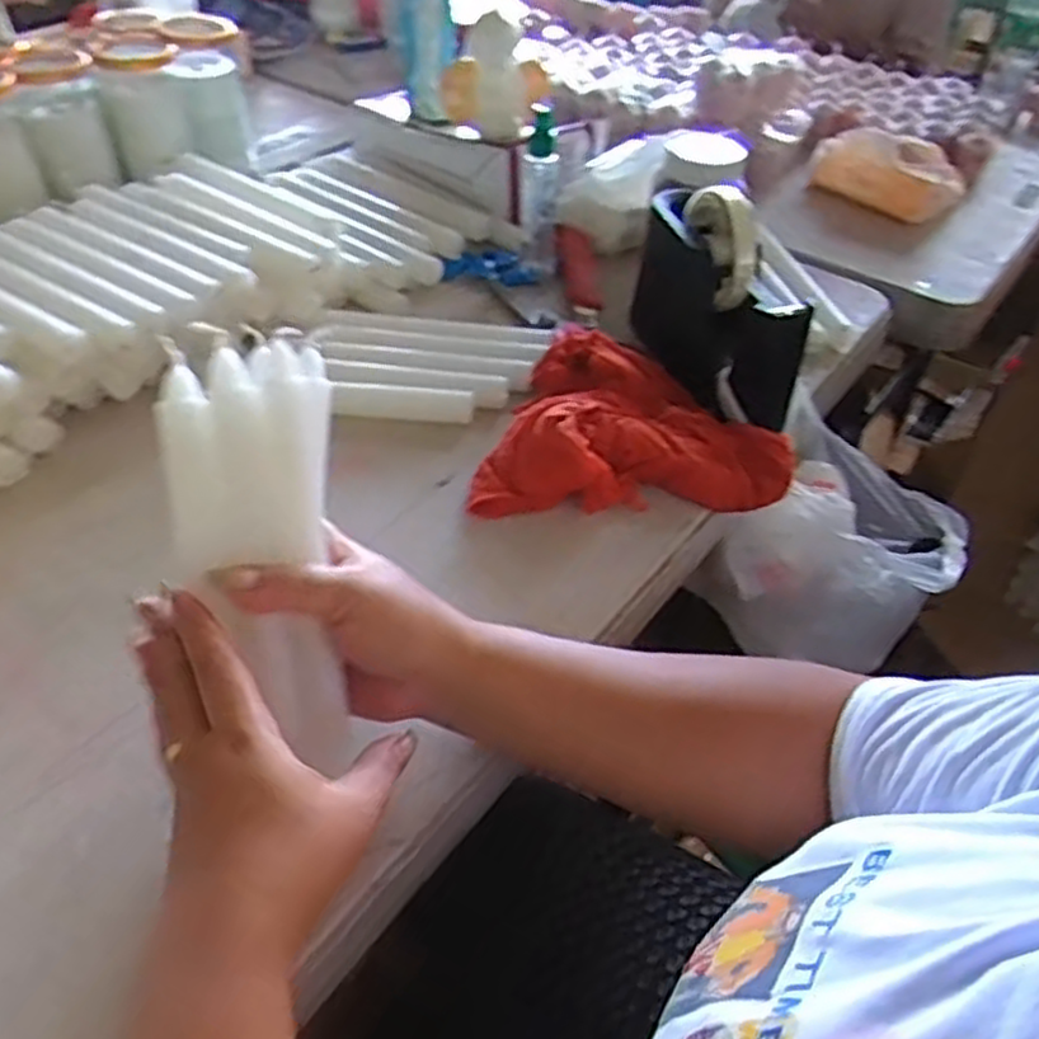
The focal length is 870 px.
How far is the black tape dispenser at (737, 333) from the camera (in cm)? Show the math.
Edges: (667, 190), (778, 431)
Actual size ≈ 19.0 cm
Size in pixels = √((778 - 667)² + (431 - 190)²) = 265 px
Depth = focal length × actual size / size in pixels = 870 × 19.0 / 265 = 62.4 cm
